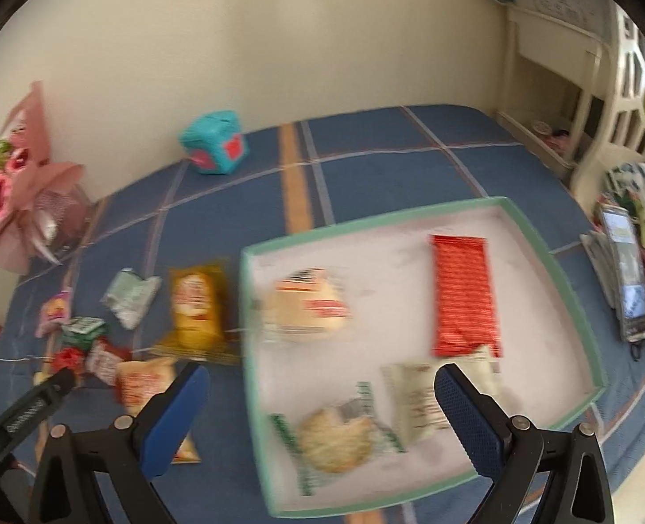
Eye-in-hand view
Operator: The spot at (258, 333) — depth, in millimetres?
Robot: From the lens, the spot at (258, 333) is about 221 mm away.
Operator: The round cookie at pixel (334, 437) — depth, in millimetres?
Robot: From the lens, the round cookie at pixel (334, 437) is about 153 mm away.
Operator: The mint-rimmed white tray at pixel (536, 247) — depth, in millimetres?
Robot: From the lens, the mint-rimmed white tray at pixel (536, 247) is about 221 mm away.
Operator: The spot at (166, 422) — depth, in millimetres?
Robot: From the lens, the spot at (166, 422) is about 62 mm away.
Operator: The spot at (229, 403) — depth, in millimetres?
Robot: From the lens, the spot at (229, 403) is about 198 mm away.
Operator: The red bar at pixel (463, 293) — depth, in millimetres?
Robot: From the lens, the red bar at pixel (463, 293) is about 215 mm away.
